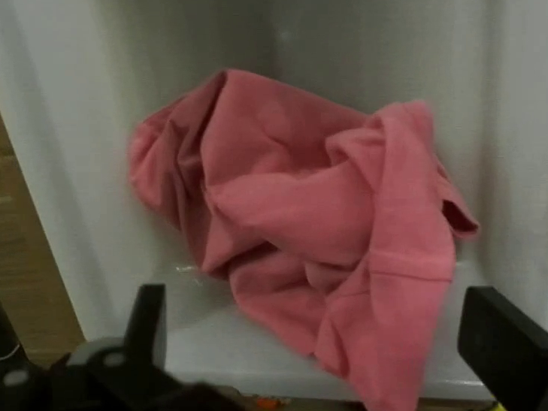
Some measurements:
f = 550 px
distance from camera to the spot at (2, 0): 25.8 centimeters
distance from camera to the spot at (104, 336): 34.9 centimeters
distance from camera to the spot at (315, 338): 32.4 centimeters
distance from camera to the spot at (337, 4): 31.6 centimeters
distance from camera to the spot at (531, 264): 28.4 centimeters
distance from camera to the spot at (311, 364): 32.1 centimeters
